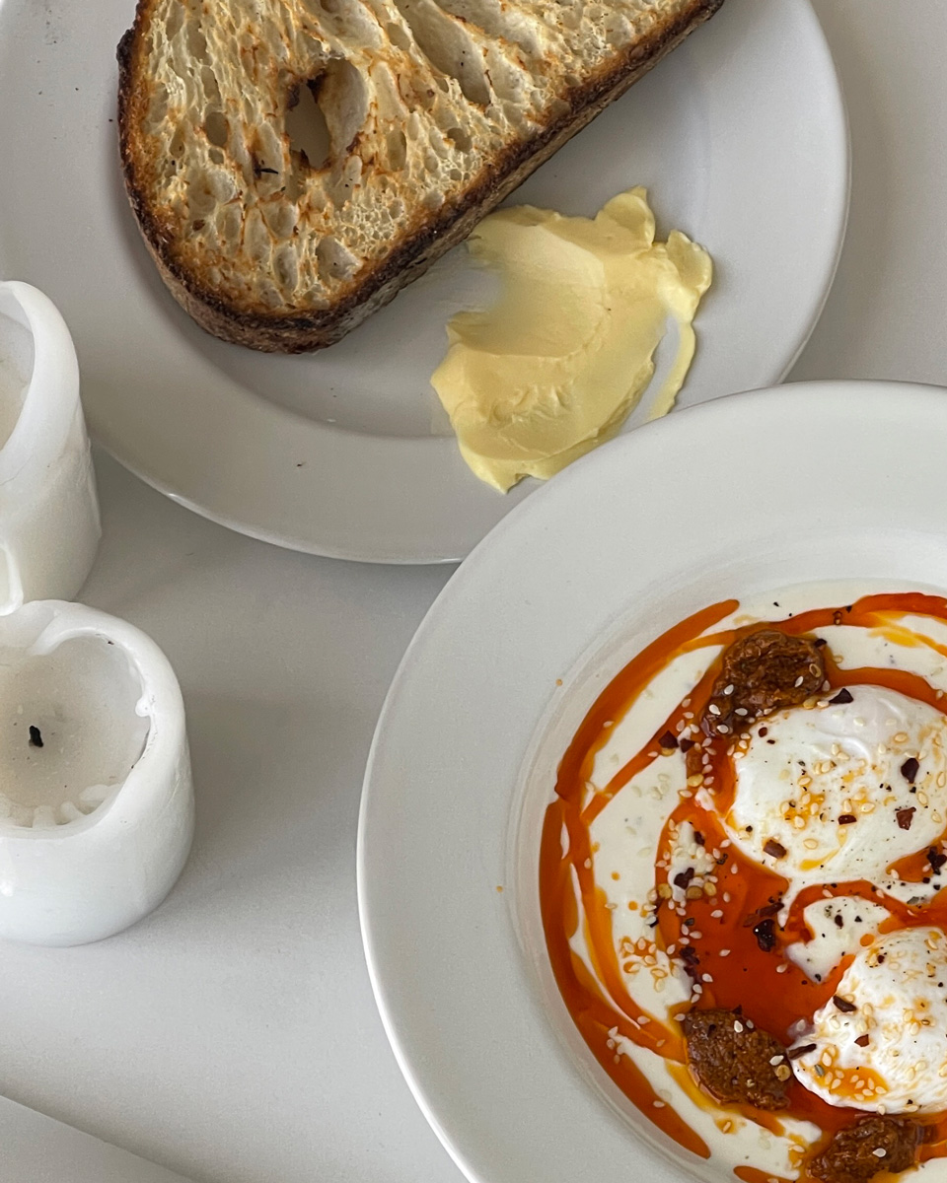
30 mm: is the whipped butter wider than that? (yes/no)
Yes.
